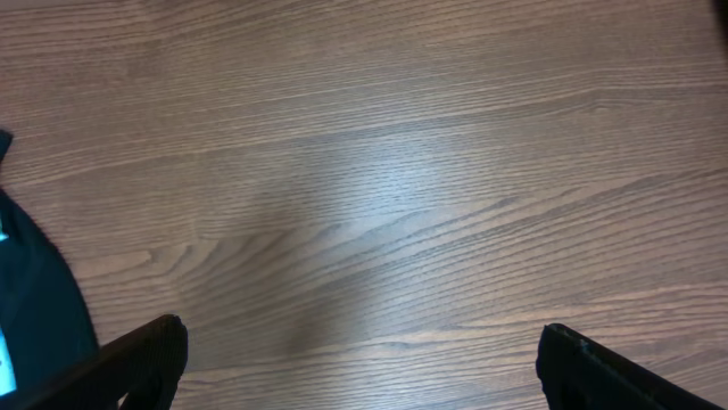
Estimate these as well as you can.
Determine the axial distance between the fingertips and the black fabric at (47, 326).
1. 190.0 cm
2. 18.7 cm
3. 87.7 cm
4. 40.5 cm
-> 2.
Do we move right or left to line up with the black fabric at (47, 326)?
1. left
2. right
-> 1.
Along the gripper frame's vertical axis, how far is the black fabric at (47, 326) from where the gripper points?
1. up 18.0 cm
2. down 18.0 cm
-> 2.
